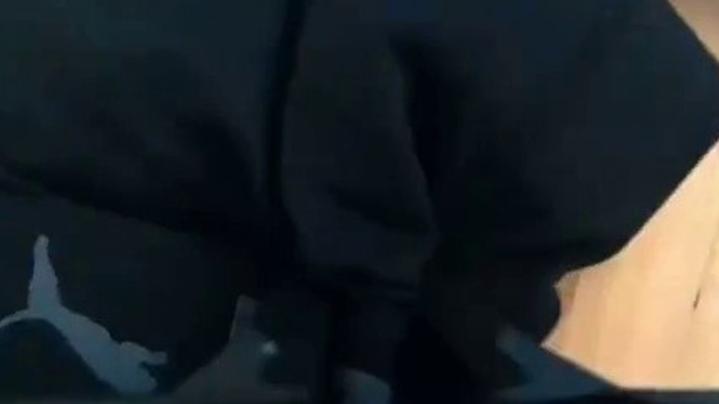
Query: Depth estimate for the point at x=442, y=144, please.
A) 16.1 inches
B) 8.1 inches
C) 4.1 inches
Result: C) 4.1 inches
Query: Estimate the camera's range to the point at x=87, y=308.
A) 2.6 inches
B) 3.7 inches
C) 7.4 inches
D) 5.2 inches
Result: B) 3.7 inches
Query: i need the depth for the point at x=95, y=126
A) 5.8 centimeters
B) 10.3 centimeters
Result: B) 10.3 centimeters
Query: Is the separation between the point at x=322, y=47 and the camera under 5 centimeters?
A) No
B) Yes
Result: A) No
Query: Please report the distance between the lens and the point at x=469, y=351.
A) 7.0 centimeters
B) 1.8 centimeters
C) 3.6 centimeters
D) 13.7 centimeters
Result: A) 7.0 centimeters
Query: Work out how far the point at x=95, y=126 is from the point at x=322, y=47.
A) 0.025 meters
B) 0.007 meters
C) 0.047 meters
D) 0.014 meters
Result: C) 0.047 meters
